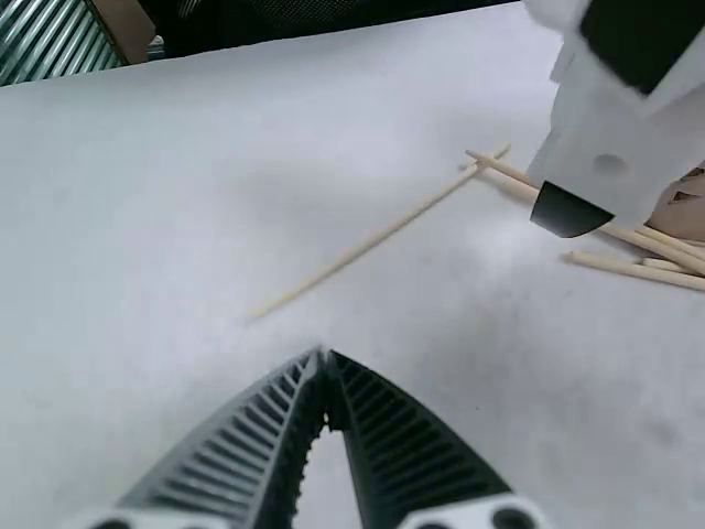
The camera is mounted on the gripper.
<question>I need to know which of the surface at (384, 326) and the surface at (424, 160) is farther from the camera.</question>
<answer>Probably the surface at (424, 160).</answer>
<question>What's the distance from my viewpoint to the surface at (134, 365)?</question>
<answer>25.6 cm, roughly.</answer>
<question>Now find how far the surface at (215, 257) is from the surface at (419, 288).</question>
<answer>Roughly 12.1 cm in a straight line.</answer>
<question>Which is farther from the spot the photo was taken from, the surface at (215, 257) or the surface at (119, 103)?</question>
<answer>It would be the surface at (119, 103).</answer>
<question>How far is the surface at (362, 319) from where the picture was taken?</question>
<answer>It's about 25.2 cm away.</answer>
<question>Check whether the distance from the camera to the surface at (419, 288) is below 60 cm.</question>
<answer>yes</answer>
